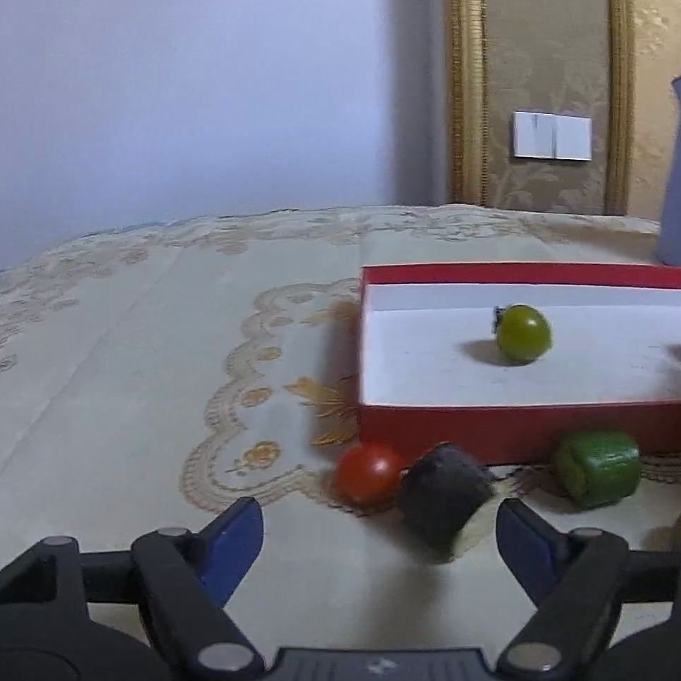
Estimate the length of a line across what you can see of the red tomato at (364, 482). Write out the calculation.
Actual size ≈ 2.8 cm
Edges: (356, 508), (378, 443)
Apparent size = sqrt((378 - 356)^2 + (508 - 443)^2) = 69 px
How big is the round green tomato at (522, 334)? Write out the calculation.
Actual size ≈ 3.6 cm
Edges: (517, 304), (528, 363)
Apparent size = sqrt((528 - 517)^2 + (363 - 304)^2) = 60 px
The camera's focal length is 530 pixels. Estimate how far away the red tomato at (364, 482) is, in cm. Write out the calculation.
Distance = focal length * actual size / apparent size = 530 * 2.8 / 69 = 21.5 cm
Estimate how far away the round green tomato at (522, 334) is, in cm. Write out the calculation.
Distance = focal length * actual size / apparent size = 530 * 3.6 / 60 = 31.8 cm
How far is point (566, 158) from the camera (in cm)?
92.7
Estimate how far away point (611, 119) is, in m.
0.908
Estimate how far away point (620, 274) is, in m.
0.382
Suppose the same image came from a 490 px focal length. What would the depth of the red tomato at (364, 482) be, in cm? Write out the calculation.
Distance = focal length * actual size / apparent size = 490 * 2.8 / 69 = 19.9 cm
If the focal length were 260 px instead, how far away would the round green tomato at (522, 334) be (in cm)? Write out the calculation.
Distance = focal length * actual size / apparent size = 260 * 3.6 / 60 = 15.6 cm
